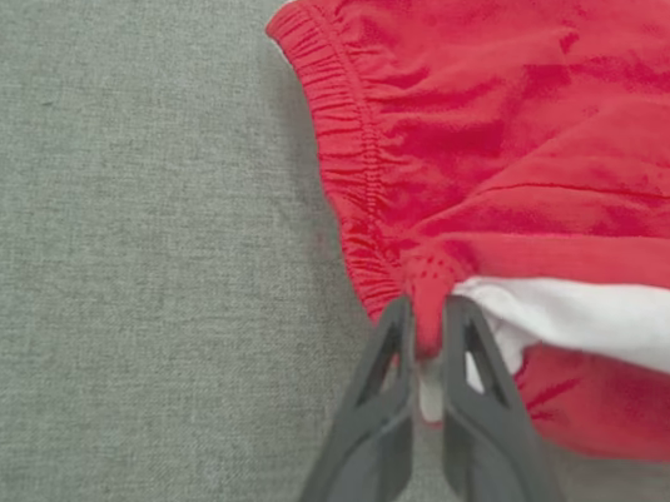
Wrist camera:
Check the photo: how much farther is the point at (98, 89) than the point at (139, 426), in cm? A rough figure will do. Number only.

5

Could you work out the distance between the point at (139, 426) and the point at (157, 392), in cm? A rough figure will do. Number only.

1

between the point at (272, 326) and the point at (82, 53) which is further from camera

point at (82, 53)

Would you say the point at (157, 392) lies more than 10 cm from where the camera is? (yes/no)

yes

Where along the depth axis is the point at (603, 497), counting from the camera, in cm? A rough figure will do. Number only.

17

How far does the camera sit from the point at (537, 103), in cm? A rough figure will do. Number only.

23

